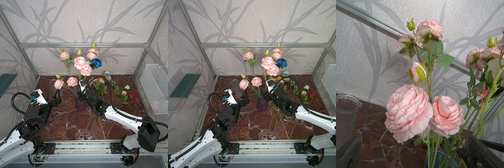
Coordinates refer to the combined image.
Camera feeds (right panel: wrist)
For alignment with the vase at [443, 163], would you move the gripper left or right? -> Right, that's it.
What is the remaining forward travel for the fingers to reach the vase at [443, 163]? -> The vase at [443, 163] is 9.5 centimeters ahead.
